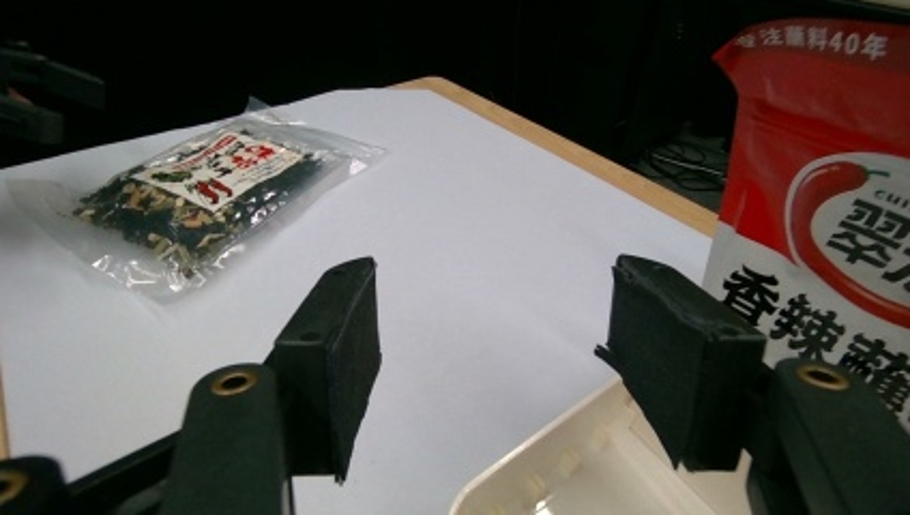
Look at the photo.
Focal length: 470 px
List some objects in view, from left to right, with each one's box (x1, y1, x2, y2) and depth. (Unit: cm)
clear plastic food packet: [9, 109, 386, 296]; 37.9 cm
white plastic basket: [451, 380, 751, 515]; 26.0 cm
red and white bag: [704, 19, 910, 429]; 19.5 cm

